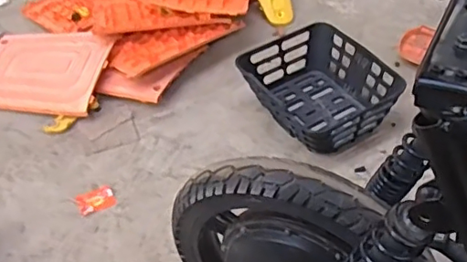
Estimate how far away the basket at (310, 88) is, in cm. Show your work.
Endpoints: (276, 39), (371, 134)
True size ≈ 30.5 cm
Apparent size = √((371 − 276)² + (134 − 39)²) = 134 px
Focal length ≈ 530 px
Depth = focal length × true size / apparent size = 530 × 30.5 / 134 = 120.6 cm
